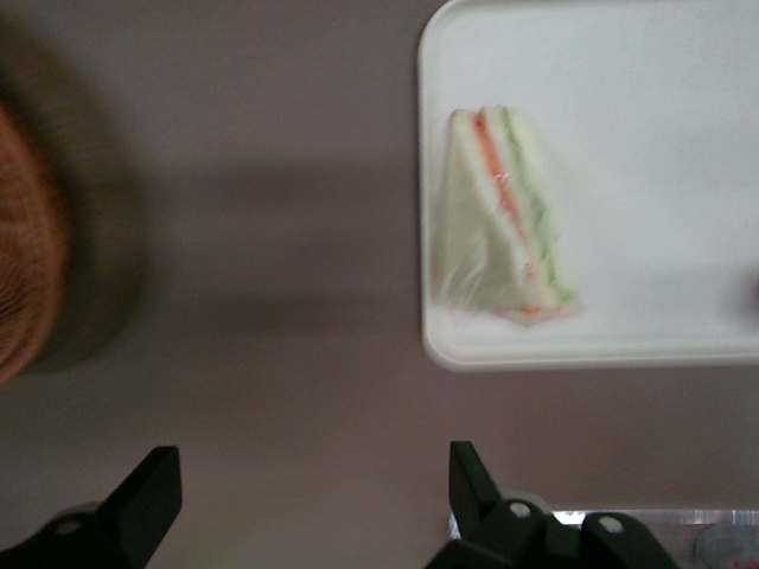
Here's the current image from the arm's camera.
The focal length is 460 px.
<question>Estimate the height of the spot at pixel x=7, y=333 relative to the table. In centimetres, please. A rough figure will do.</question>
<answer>4</answer>
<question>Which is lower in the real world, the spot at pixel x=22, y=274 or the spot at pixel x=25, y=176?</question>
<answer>spot at pixel x=22, y=274</answer>
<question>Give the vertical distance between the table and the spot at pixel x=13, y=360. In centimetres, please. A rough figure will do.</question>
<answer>6</answer>
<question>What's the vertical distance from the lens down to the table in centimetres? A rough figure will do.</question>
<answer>35</answer>
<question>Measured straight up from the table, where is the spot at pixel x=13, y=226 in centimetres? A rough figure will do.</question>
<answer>2</answer>
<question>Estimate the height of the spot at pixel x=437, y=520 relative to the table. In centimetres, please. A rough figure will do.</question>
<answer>0</answer>
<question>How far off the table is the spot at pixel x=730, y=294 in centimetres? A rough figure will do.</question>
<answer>0</answer>
